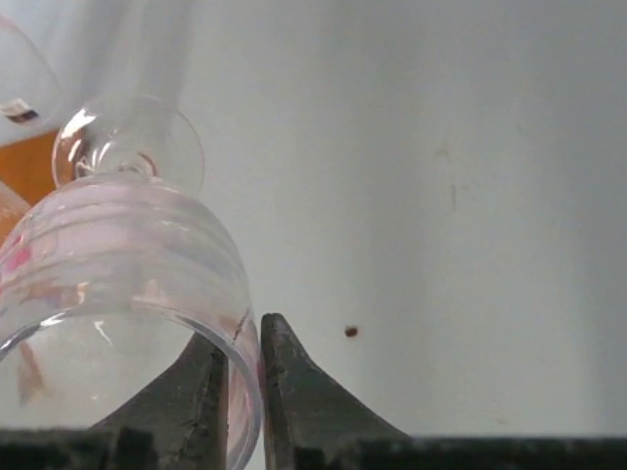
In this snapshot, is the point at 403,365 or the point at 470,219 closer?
the point at 403,365

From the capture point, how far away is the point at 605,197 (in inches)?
19.44

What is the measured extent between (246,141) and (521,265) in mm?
272

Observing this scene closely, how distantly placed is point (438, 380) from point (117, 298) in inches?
14.66

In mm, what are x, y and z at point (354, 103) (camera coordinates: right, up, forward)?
(36, 124, 579)

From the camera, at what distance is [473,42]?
0.585m

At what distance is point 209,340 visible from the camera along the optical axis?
0.117 m

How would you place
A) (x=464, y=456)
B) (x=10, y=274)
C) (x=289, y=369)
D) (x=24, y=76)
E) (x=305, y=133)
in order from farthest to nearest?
(x=305, y=133) → (x=24, y=76) → (x=10, y=274) → (x=289, y=369) → (x=464, y=456)

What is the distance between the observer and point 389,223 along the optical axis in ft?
1.701

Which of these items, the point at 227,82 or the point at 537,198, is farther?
the point at 227,82

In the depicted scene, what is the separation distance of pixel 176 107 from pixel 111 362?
509 mm

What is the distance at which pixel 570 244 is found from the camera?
48.2cm

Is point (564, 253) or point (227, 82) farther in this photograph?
point (227, 82)

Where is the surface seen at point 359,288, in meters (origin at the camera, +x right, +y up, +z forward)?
(0.036, -0.044, 0.498)

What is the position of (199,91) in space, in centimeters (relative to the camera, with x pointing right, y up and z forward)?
(-12.0, 14.9, 62.3)

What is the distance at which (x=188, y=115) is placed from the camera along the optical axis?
2.006ft

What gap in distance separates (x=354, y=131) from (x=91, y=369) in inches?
17.60

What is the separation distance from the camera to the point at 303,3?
651 mm

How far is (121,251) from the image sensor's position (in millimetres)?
130

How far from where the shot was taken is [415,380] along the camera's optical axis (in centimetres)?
45.8

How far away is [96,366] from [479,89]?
1.598 feet

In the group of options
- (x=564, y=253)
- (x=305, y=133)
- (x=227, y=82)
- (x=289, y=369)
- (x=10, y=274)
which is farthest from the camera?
(x=227, y=82)

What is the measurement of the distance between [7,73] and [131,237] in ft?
1.178
